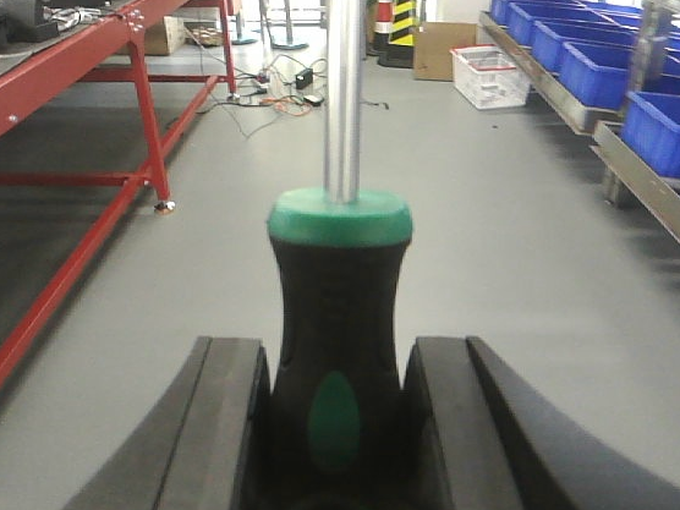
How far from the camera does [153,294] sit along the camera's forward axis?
76.68 inches

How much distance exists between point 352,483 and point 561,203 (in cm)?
248.2

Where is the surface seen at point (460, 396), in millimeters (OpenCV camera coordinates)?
(19, 22, 96)

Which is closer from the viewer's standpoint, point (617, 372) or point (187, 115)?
point (617, 372)

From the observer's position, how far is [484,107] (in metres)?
3.337

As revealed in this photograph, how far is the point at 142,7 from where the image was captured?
2.094 meters

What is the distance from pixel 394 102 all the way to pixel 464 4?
0.970 m

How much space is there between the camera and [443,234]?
87.70 inches

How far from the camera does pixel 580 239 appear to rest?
2184 mm

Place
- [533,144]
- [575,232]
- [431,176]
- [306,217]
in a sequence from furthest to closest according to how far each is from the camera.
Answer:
[533,144] → [431,176] → [575,232] → [306,217]

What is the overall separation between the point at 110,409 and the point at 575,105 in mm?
1939

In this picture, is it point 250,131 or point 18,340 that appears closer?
point 18,340

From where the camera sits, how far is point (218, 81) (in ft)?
11.703

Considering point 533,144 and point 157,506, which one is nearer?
point 157,506

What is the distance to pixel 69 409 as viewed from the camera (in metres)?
1.549

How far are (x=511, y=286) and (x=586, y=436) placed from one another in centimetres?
193.7

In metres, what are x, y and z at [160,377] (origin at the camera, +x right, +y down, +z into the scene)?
(-0.473, 0.322, 1.627)

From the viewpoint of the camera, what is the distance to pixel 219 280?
1.998 metres

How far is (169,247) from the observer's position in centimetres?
217.9

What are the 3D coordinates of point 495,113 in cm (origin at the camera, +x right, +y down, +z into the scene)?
(85.4, -77.9, 329.8)

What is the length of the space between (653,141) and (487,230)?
0.632 metres

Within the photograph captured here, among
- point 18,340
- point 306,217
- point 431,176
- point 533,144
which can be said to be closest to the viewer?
point 306,217

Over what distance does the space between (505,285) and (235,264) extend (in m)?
0.899
